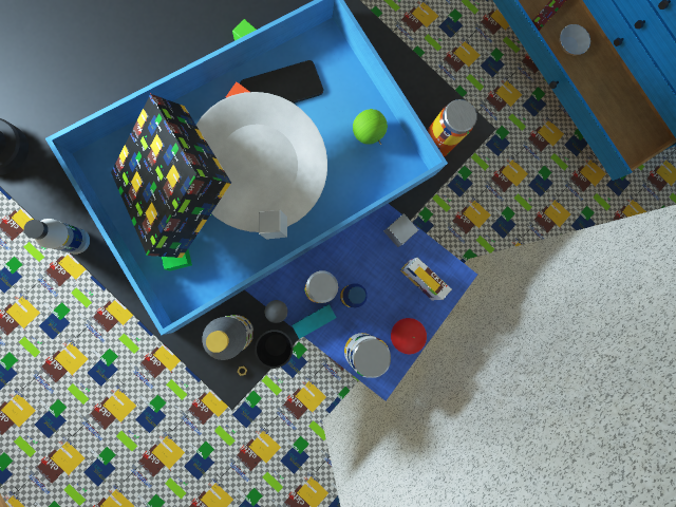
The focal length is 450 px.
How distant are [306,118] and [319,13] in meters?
0.243

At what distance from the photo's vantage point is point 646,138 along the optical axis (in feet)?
5.540

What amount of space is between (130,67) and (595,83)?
1.624 metres

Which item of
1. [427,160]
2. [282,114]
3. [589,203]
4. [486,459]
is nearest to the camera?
[486,459]

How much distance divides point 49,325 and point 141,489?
0.632 m

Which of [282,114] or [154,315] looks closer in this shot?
[154,315]

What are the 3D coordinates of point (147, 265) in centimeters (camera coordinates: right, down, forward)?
(-35.9, 2.3, 84.4)

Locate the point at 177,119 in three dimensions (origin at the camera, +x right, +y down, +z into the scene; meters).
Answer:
(-0.262, -0.219, 0.735)

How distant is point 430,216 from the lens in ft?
5.541

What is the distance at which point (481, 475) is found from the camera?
621 millimetres

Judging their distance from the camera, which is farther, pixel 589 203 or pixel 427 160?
pixel 589 203

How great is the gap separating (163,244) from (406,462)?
0.582 m

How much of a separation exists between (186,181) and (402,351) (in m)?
0.477

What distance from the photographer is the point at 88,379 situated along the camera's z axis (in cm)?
151.6

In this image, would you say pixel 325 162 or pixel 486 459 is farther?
pixel 325 162

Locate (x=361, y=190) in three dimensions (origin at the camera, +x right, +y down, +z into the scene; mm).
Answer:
(48, -126, 898)

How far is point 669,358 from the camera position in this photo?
0.510 m

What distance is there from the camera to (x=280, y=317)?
0.820m

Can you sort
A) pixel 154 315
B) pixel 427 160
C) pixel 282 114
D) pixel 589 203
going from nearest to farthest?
1. pixel 154 315
2. pixel 282 114
3. pixel 427 160
4. pixel 589 203

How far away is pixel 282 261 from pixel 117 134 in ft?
1.357

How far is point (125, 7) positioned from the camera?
899 millimetres

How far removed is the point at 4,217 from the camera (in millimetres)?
1550

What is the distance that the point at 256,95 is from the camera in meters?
0.800
